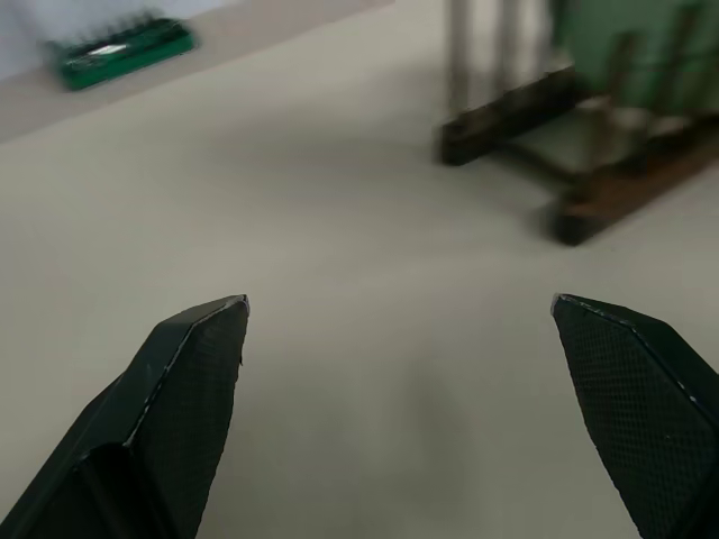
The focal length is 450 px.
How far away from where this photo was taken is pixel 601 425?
0.083 m

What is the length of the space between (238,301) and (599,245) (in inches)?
7.53

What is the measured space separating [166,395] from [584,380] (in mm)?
77

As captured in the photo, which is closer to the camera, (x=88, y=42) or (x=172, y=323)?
(x=172, y=323)

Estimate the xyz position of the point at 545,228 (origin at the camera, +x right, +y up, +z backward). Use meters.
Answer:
(0.096, 0.022, -0.233)

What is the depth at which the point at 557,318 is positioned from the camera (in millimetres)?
104

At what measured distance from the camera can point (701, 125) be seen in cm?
24.7

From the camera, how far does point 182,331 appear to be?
7.3cm

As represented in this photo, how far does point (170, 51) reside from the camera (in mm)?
505

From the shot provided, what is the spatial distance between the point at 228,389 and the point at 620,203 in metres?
0.206

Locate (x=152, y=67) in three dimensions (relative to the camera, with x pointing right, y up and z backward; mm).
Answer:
(-232, 227, -496)

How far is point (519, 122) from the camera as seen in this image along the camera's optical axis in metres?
0.287

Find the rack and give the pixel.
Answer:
[583, 146]

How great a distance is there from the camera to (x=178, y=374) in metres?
0.067

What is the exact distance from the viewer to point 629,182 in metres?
0.224

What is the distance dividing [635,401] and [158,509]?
7.4cm

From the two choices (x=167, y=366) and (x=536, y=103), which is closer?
(x=167, y=366)

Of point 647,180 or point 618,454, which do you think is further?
point 647,180
